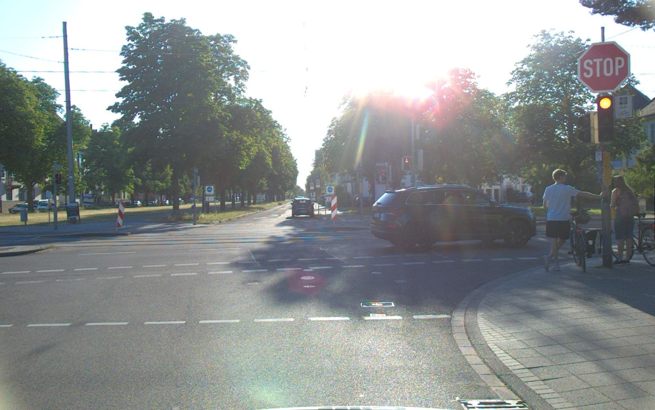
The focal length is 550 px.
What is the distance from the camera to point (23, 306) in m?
8.06

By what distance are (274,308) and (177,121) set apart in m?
33.0

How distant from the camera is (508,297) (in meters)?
8.14

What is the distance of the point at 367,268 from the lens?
37.9 feet

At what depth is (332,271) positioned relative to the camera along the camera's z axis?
36.5ft

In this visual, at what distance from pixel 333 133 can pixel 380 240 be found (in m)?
42.7

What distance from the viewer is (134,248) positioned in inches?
635

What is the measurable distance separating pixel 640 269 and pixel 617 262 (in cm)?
94

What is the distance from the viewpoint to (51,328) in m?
6.71

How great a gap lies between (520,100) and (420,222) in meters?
26.0

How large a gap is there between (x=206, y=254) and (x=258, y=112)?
37005 mm

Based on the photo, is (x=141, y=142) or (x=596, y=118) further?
(x=141, y=142)

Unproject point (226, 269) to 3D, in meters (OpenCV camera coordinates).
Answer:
(-2.26, 1.36, 11.68)

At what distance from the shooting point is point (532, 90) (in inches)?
1428

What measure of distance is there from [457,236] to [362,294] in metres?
6.33

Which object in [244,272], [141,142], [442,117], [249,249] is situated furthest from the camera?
[141,142]

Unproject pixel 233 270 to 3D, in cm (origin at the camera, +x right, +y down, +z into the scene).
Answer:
(-205, 136, 1140)

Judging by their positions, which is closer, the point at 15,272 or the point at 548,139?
the point at 15,272

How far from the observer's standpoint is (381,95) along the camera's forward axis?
37661 mm

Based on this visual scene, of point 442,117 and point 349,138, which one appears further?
point 349,138

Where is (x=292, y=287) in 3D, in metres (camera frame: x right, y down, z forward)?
(-0.70, 1.40, 9.47)

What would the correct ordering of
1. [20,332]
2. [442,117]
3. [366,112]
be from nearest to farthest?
[20,332], [442,117], [366,112]

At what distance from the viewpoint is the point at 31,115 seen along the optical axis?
5582 cm
